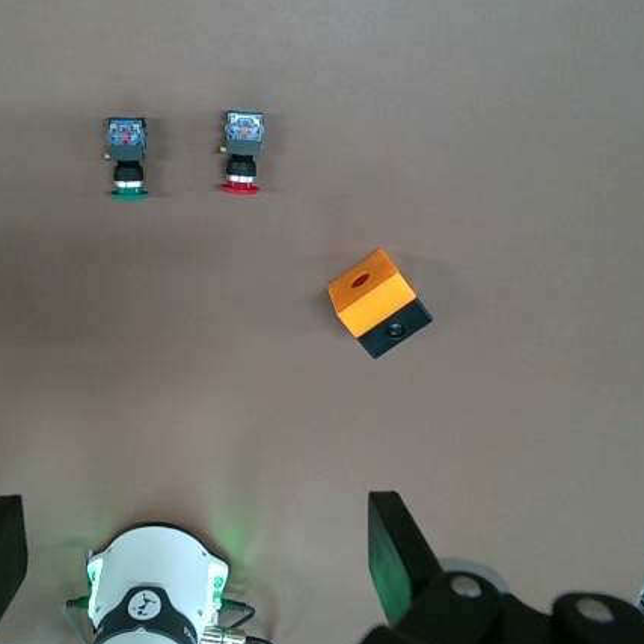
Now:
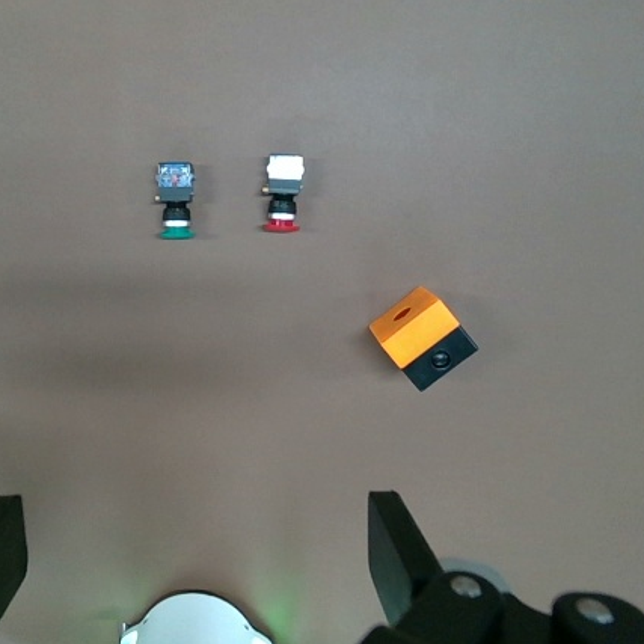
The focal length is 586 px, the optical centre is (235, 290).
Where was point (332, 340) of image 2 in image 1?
[290, 299]
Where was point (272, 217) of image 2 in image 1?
[230, 179]
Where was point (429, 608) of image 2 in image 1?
on the gripper
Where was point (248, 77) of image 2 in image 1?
[204, 21]
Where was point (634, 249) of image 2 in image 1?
[596, 215]
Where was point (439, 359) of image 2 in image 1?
[394, 329]
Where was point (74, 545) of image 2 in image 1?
[39, 485]
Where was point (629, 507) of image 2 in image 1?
[560, 450]
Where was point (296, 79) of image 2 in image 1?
[258, 24]
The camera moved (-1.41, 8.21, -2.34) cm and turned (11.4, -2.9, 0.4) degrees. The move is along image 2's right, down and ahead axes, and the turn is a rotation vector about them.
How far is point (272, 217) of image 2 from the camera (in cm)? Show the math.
Match in image 1: (230, 179)
Lens distortion: small
With the camera's turn undone = (230, 179) rotated by (-11.4, 2.9, -0.4) degrees = (259, 297)
Shift in y = 297 - 217 = 80 px
Pixels from centre = 297 - 290 = 7 px
Depth = (focal length × move down - pixels from centre × move ahead) / shift = (586 × 8.21 - 7 × (-2.34)) / 80 = (4811.06 - (-16.38)) / 80 = 4827.44 / 80 = 60.3 cm
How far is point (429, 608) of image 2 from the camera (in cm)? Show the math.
Match in image 1: it moves with the camera, so can't triangulate
Depth by eye ≈ 9.9 cm
